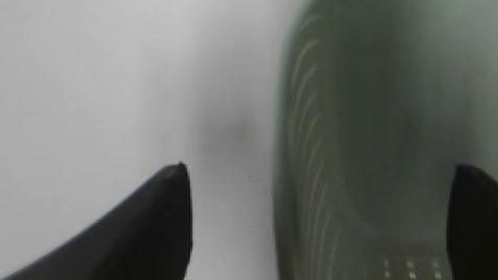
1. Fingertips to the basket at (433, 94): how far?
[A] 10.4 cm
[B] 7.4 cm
A
